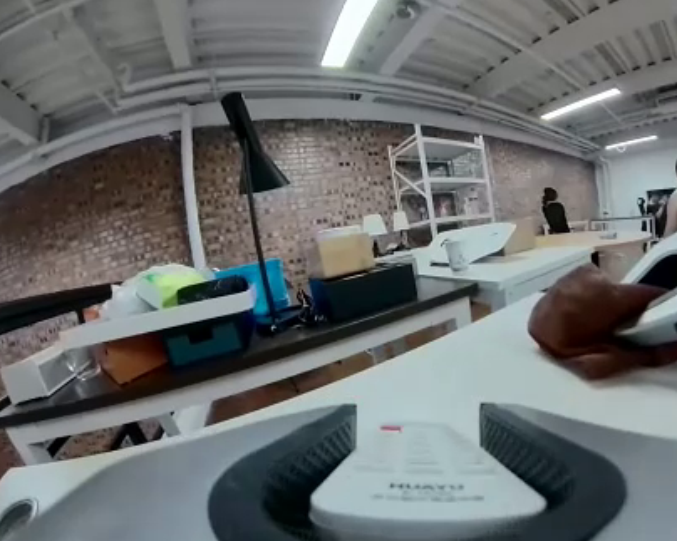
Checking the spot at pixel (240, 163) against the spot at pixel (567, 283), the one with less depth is the spot at pixel (567, 283).
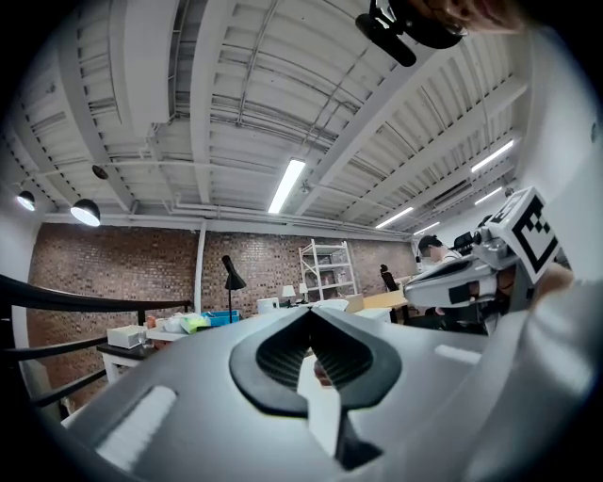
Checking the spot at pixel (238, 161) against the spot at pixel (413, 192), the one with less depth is the spot at pixel (238, 161).
